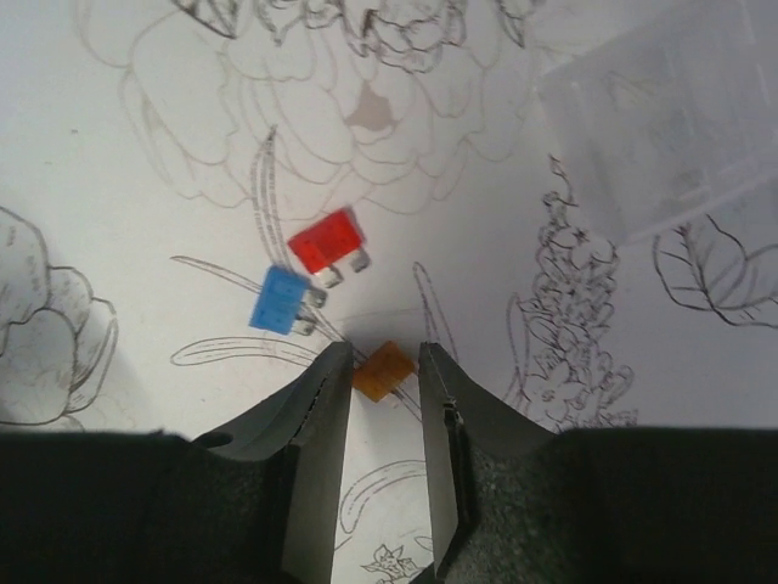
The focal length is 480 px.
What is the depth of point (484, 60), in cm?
12.9
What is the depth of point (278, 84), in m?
0.13
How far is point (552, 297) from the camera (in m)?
0.15
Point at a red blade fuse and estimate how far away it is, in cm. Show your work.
Position in the image: (333, 240)
Edge pixels: (305, 266), (360, 233)
Apparent span = sqrt((360 - 305)**2 + (266 - 233)**2) = 64 px
True span ~ 1.9 cm
Depth = focal length * true span / apparent span = 480 * 1.9 / 64 = 14.2 cm
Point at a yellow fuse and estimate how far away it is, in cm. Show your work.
Position in the image: (387, 368)
Edge pixels: (362, 391), (403, 353)
Apparent span = sqrt((403 - 362)**2 + (391 - 353)**2) = 56 px
True span ~ 1.8 cm
Depth = focal length * true span / apparent span = 480 * 1.8 / 56 = 15.4 cm
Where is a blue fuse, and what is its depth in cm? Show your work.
Position in the image: (280, 310)
Edge pixels: (279, 332), (300, 275)
Apparent span = sqrt((300 - 279)**2 + (332 - 275)**2) = 61 px
True span ~ 1.9 cm
Depth = focal length * true span / apparent span = 480 * 1.9 / 61 = 15.0 cm
